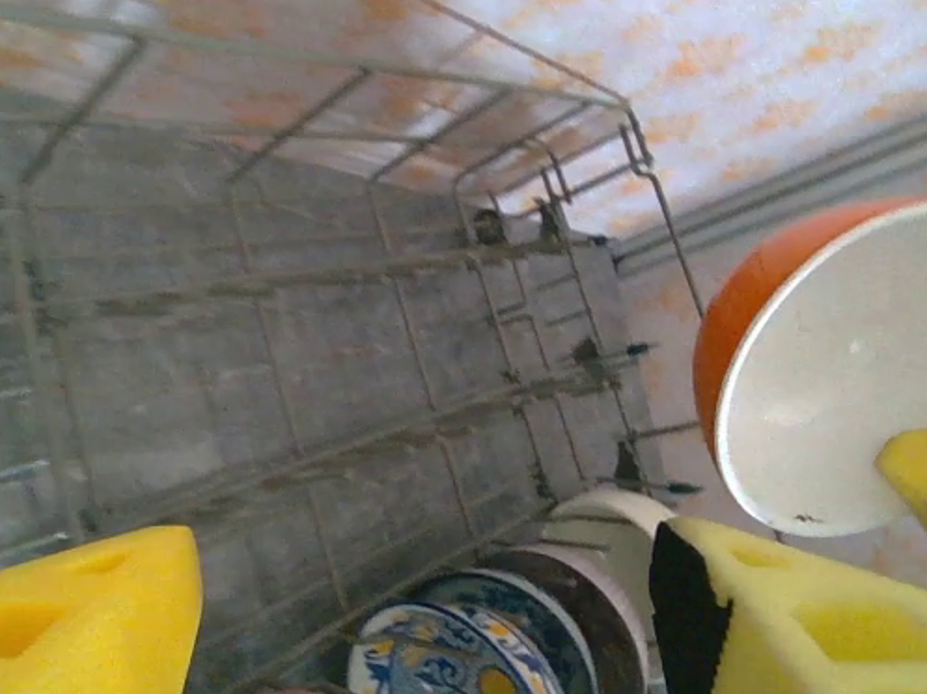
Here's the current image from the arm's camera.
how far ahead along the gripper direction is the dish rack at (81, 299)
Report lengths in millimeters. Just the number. 258
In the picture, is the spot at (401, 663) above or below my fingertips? below
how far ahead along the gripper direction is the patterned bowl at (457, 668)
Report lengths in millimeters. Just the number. 180
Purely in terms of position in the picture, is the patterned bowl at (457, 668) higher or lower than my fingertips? lower
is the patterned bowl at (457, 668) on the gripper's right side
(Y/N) Y
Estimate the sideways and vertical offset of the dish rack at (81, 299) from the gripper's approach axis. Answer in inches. 6.8 to the left, then 3.7 down
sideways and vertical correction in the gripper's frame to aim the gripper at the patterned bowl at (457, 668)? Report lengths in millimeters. 18 to the right, then 264 down
